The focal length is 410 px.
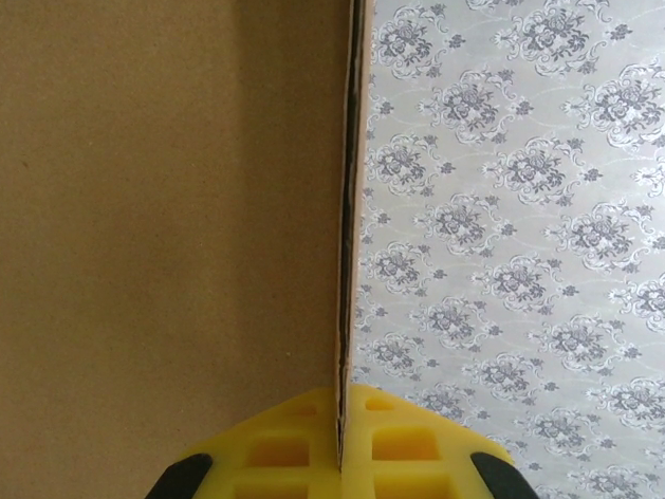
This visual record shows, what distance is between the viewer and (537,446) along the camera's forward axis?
1.573 ft

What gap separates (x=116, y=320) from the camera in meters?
0.139

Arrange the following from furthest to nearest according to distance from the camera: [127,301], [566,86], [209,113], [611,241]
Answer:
[611,241]
[566,86]
[127,301]
[209,113]

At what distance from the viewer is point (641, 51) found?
0.333m

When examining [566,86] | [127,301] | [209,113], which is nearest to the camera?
[209,113]

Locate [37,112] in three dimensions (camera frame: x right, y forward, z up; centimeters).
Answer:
(-9.1, 12.6, 4.2)

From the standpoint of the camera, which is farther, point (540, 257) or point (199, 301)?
point (540, 257)

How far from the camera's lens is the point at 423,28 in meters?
0.384

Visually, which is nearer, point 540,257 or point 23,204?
point 23,204

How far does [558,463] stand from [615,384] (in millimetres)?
125

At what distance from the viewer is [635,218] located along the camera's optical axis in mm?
371

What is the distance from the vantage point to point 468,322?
46.1 cm

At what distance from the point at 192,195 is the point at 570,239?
38.5 cm

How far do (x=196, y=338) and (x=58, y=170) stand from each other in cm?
6.9

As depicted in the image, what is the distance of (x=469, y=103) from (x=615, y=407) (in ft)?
1.160

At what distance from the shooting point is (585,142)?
1.204ft

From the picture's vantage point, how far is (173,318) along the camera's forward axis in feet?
0.444

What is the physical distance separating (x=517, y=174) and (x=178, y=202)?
35.5 centimetres

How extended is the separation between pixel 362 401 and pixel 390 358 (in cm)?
44.9

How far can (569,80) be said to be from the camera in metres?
0.357

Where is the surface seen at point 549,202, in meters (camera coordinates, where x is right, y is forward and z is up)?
(0.208, 0.393, 0.045)

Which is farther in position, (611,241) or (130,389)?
(611,241)

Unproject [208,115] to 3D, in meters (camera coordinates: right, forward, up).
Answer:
(-0.035, 0.116, 0.037)
